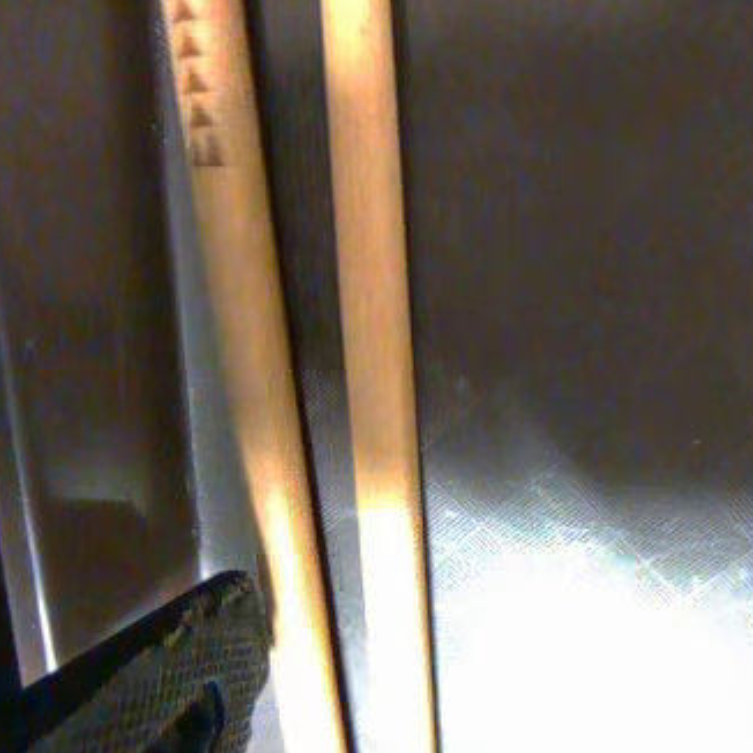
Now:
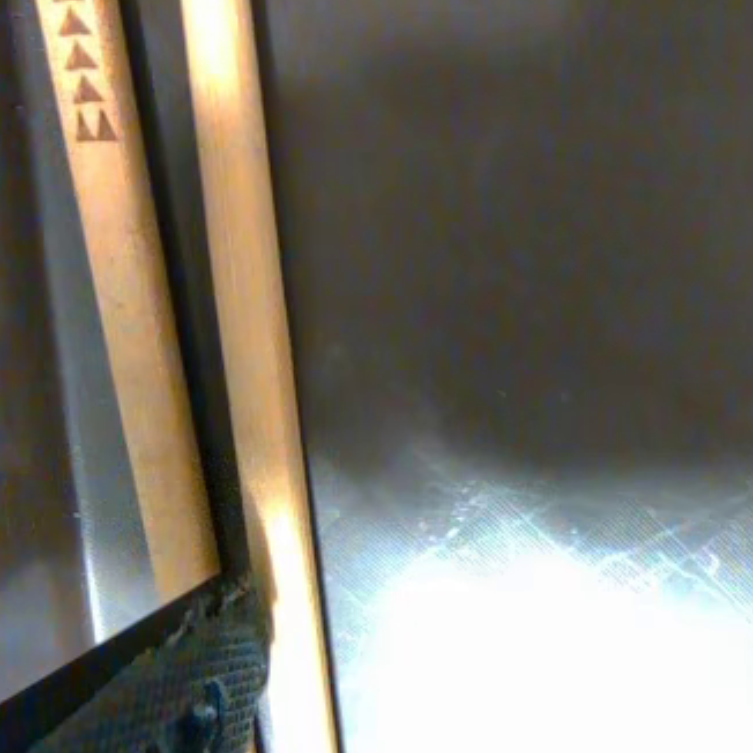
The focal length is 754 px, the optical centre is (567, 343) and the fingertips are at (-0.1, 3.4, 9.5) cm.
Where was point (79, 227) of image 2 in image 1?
[192, 250]
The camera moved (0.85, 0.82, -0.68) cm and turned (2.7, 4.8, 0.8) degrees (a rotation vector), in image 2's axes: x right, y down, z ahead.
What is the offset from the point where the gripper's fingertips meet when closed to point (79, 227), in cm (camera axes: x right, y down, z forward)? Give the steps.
Same point in image 1: (192, 250)
Lens distortion: small
Without the rotation = (192, 250) rotated by (-2.7, -4.8, -0.8) degrees = (110, 288)
Parallax in y = 288 - 227 = 61 px
Pixels from centre = 288 - 343 = -55 px
Depth = (focal length * move down - pixels from centre * move ahead) / parallax = (754 * 0.82 - (-55) * (-0.68)) / 61 = (618.28 - 37.4) / 61 = 580.88 / 61 = 9.5 cm
Right of the camera = (x - centre x) * depth / focal length = (79 - 567) * 9.5 / 754 = -6.1 cm
Down from the camera = (y - centre y) * depth / focal length = (227 - 343) * 9.5 / 754 = -1.5 cm
From the fingertips = (right, down, depth) - fingertips = (-6.1, -1.5, 9.5) - (-0.1, 3.4, 9.5) = (-6.0, -4.9, 0.0) cm
Between the fingers? no
